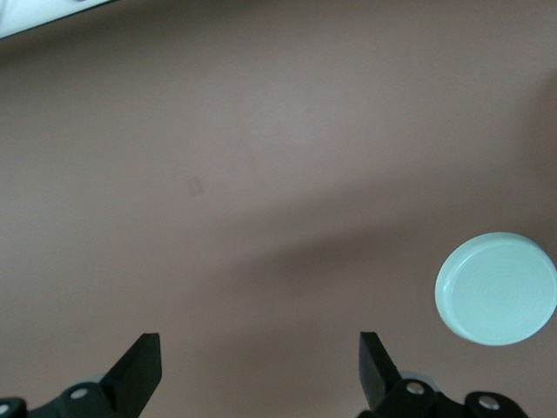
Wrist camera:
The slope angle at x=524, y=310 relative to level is 8°.
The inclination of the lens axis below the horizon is 80°.
